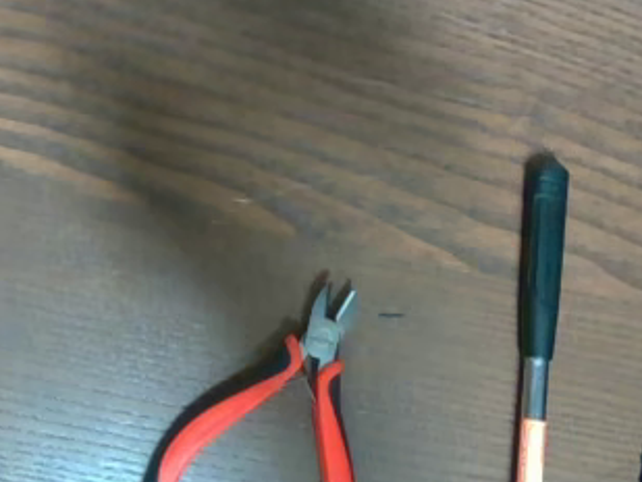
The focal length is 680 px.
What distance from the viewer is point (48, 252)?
253 millimetres

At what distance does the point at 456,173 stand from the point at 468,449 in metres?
0.114

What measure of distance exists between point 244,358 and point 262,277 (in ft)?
0.105

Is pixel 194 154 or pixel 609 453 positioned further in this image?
pixel 609 453

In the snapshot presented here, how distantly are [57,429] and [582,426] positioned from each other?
0.211m

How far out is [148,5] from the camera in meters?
0.269

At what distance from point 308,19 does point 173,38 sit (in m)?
0.057

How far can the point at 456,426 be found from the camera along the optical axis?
0.276 metres

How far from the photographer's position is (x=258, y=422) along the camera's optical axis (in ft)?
0.858

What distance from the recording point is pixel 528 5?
11.85 inches

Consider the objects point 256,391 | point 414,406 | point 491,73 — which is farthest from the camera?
point 491,73

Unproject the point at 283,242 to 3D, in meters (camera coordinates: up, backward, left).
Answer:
(0.000, -0.270, 0.015)

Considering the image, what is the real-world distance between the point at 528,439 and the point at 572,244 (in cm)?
8.5

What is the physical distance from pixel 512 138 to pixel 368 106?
2.56 inches

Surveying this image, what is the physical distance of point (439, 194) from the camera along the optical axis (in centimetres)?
28.4

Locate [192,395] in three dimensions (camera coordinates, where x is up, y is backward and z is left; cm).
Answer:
(-5.9, -25.8, 4.9)

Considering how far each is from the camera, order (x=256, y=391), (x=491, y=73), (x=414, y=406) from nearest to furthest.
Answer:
(x=256, y=391) < (x=414, y=406) < (x=491, y=73)

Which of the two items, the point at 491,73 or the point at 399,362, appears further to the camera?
the point at 491,73

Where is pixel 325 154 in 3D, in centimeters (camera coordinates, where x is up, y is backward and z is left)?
(3.5, -27.7, -0.2)

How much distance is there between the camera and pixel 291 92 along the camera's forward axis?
276 mm

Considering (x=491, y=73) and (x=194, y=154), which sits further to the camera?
(x=491, y=73)

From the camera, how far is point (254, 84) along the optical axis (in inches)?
10.78

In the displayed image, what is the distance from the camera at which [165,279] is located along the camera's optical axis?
260mm
